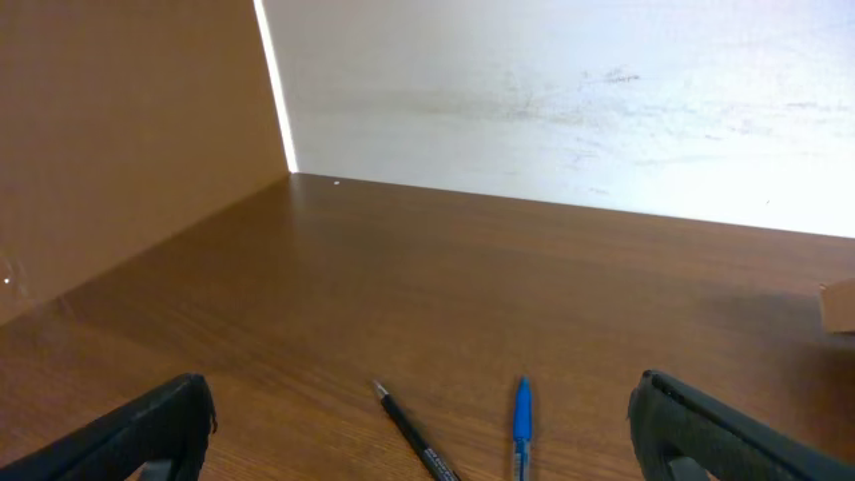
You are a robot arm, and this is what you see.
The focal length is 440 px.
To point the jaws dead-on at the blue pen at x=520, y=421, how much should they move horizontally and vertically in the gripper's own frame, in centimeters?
6.1 right; 16.1 down
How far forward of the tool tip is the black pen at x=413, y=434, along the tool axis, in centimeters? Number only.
13.0
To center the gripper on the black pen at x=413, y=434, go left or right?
left
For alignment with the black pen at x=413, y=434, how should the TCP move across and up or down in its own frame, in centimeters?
1.0 left; 16.9 down
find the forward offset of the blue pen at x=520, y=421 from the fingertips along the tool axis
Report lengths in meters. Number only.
0.134
